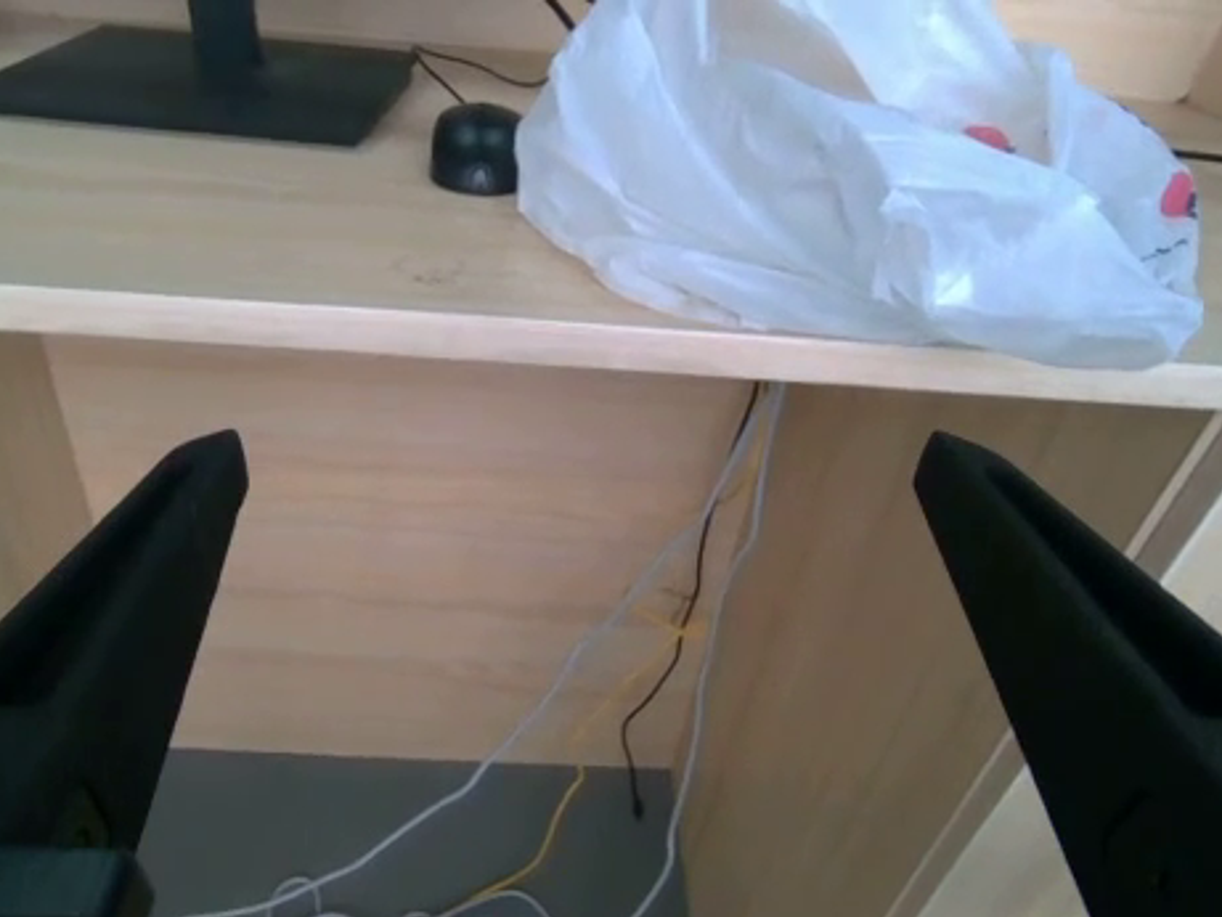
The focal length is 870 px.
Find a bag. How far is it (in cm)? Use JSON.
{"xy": [873, 160], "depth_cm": 23.4}
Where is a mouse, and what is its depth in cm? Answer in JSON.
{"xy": [470, 147], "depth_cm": 41.5}
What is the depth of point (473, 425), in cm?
83.1
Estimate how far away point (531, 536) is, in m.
0.916
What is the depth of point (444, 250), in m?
0.359
